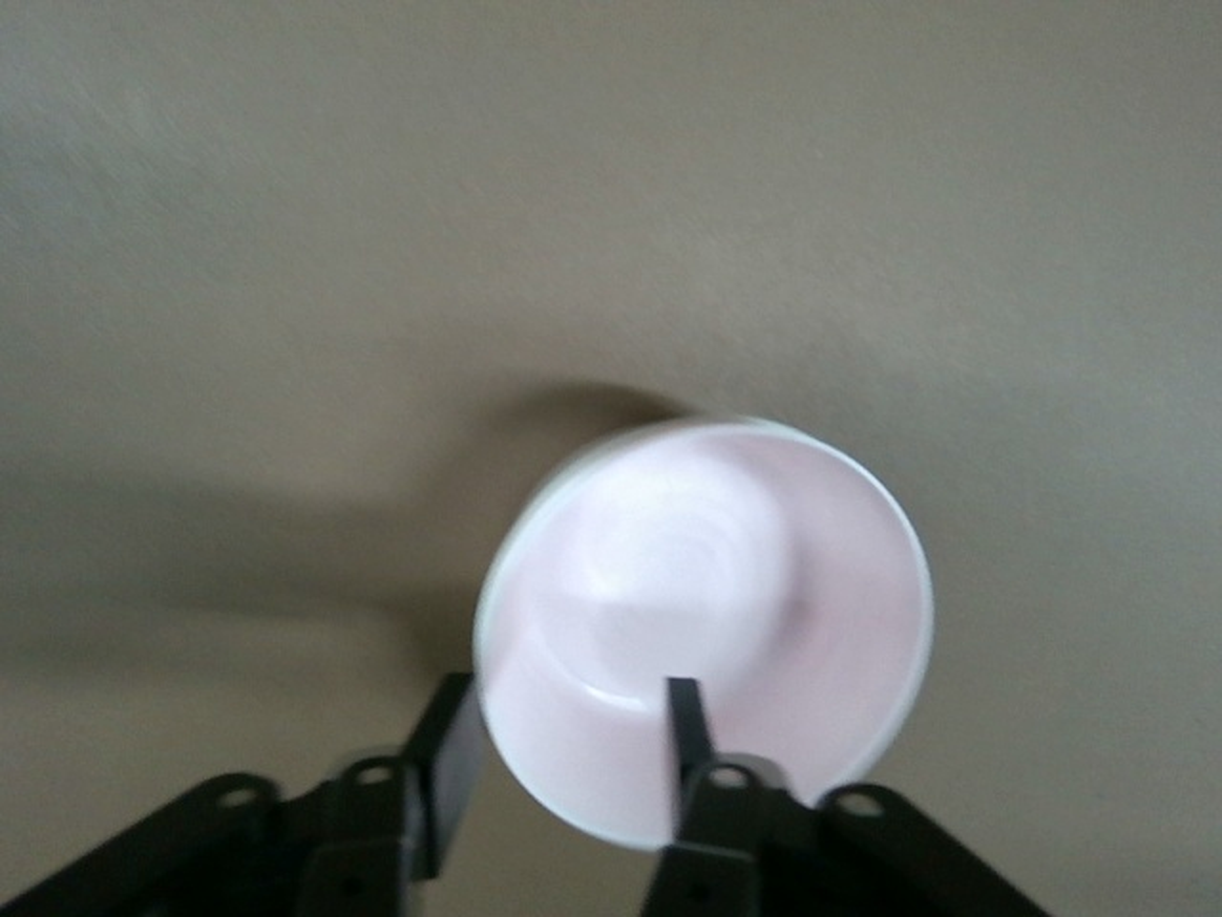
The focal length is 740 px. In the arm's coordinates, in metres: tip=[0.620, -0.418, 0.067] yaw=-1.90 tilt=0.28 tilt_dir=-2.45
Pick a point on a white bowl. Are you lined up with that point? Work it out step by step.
White bowl: at (732, 554)
Going straight down, the gripper lands at: (540, 652)
Gap right in the image ≈ 0.060 m
Gap up in the image ≈ 0.020 m
Image right, in the arm's axes = (cos(yaw), sin(yaw)) = (cos(-1.90), sin(-1.90)) = (-0.323, -0.946)
Image up, in the arm's axes = (-sin(yaw), cos(yaw)) = (0.946, -0.323)
Move = gap right × image right + gap up × image up = 0.060 × (-0.323, -0.946) + 0.020 × (0.946, -0.323) = (0.000, -0.063) m
Goal = tip + move = (0.620, -0.418) + (0.000, -0.063) = (0.620, -0.481) m
Length of the move = √(0.000² + (-0.063)²) = 0.063 m
Lined up (within 0.02 m)? 0.063 ≥ 0.02, so no
